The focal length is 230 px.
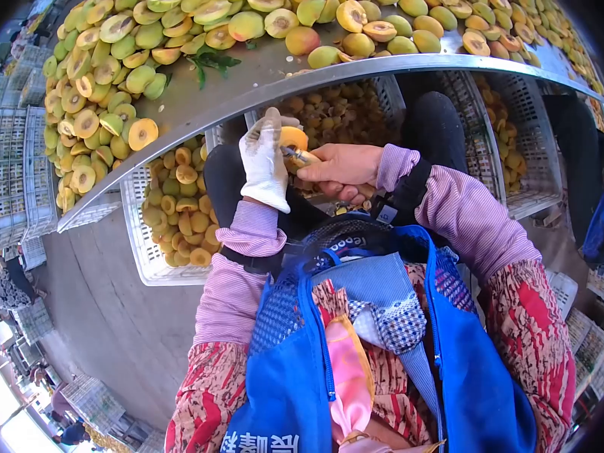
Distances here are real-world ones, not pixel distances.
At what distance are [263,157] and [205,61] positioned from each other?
0.279 m

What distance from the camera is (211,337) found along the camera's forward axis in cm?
23.8

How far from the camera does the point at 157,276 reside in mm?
640

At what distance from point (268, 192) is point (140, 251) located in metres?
0.584

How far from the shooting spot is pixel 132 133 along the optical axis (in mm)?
335

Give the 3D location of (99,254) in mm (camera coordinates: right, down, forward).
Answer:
(-1188, 151, 966)

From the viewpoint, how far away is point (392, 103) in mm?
462

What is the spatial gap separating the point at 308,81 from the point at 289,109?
24.4cm

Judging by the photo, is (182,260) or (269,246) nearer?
(269,246)

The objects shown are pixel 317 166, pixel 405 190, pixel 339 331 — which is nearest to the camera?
pixel 339 331

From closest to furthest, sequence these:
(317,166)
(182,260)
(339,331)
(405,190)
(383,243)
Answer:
(339,331)
(405,190)
(317,166)
(383,243)
(182,260)

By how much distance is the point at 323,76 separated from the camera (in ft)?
0.917

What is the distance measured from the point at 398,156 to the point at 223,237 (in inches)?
9.32

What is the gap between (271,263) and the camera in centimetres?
30.6

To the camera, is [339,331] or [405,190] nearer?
[339,331]

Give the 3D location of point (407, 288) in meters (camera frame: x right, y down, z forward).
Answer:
(0.091, 0.052, 0.180)

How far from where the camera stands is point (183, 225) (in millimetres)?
633

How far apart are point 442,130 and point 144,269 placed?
0.829m

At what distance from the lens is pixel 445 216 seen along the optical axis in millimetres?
231

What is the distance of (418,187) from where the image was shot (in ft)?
0.791

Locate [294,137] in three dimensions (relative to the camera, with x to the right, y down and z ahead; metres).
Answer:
(-0.009, -0.118, 0.294)

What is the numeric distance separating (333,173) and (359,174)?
0.031m

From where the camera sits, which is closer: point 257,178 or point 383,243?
point 257,178
